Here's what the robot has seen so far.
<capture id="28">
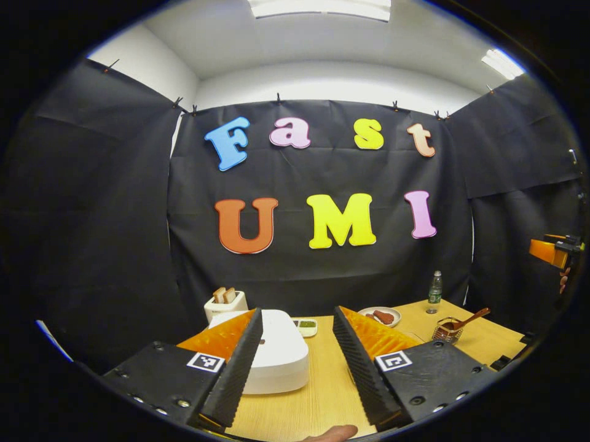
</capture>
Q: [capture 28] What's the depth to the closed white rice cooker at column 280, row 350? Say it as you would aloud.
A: Three hundred seventeen millimetres
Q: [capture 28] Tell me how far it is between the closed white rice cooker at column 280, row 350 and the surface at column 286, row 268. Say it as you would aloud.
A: Five hundred fifty-seven millimetres
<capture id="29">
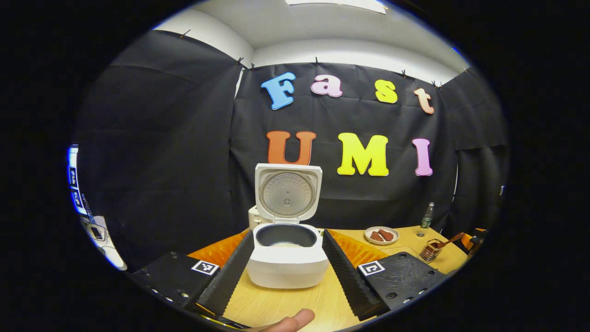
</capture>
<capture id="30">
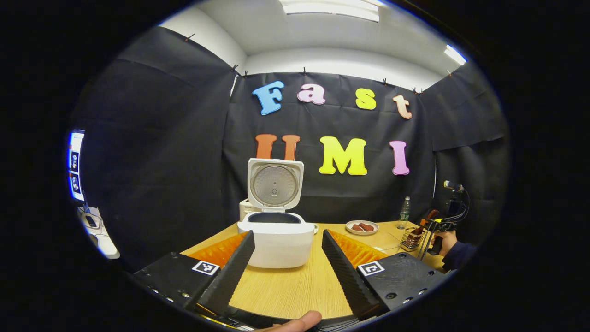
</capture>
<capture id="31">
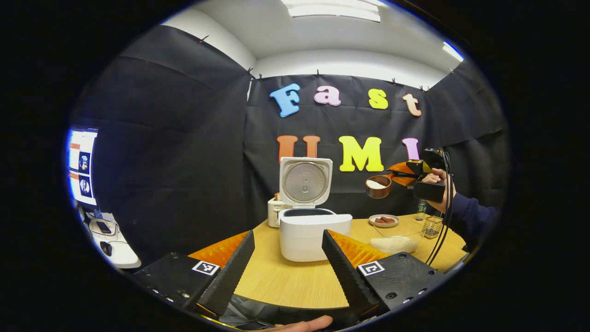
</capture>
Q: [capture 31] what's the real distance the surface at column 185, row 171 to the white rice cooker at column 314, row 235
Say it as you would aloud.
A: Six hundred ninety-four millimetres
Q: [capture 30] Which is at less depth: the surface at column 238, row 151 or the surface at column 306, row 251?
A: The surface at column 306, row 251
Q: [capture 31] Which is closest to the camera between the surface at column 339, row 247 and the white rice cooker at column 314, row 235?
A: The surface at column 339, row 247
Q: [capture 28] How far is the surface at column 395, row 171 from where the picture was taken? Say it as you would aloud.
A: Eight hundred seventy-nine millimetres
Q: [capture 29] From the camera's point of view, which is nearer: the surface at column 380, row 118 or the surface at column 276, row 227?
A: The surface at column 276, row 227
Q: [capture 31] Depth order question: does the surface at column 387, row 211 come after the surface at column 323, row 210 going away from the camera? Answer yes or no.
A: Yes
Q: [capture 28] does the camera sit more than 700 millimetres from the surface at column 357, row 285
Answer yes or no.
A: Yes
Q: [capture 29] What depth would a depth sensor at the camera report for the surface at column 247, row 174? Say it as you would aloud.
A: Eight hundred ninety-four millimetres
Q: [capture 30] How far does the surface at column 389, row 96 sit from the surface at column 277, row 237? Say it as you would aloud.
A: One thousand two hundred ninety-four millimetres
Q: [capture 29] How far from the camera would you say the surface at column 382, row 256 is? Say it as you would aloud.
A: Seventy-nine millimetres
